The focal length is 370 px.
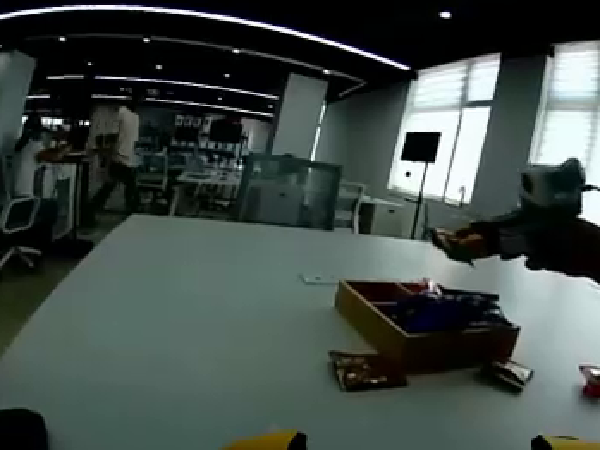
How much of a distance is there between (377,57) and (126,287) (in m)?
4.468

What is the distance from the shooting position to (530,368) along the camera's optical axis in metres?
0.386

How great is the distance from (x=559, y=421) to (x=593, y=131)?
9.371 feet

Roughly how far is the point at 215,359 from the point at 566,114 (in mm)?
3216

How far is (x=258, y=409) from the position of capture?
0.940ft

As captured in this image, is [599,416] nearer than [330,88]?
Yes

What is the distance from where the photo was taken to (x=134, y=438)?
8.77 inches

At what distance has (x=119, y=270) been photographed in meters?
0.587

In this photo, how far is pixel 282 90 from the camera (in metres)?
5.731

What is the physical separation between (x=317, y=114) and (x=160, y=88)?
299.4 cm

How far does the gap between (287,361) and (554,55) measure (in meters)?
3.562

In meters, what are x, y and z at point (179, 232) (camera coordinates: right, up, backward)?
(-0.336, -0.013, -0.960)

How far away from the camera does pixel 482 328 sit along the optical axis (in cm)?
41.2

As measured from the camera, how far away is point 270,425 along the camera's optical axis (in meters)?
0.266

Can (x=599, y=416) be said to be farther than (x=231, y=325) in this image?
No

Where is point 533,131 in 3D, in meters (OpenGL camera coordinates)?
(1.977, 0.905, -2.625)

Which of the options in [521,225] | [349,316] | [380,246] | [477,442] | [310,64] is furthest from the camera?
[310,64]

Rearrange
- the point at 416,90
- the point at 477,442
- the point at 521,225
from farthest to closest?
the point at 416,90, the point at 521,225, the point at 477,442

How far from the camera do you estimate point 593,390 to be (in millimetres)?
301

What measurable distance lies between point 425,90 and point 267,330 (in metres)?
4.668

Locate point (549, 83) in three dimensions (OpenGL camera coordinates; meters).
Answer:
(2.117, 1.399, -2.527)

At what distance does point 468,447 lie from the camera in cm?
23.9

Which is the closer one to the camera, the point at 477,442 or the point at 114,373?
the point at 477,442
